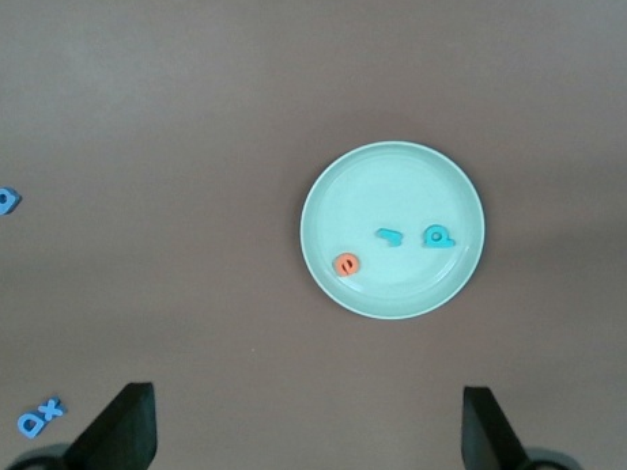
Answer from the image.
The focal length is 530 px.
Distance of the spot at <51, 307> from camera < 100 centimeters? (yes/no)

Yes

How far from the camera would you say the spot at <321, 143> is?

Approx. 57.0 centimeters

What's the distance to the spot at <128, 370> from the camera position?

Approx. 66.2 centimeters

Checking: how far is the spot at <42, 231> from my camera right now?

Approx. 62.5 centimeters

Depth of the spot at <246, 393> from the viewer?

Approx. 65.6 centimeters

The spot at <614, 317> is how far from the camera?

Approx. 59.1 centimeters

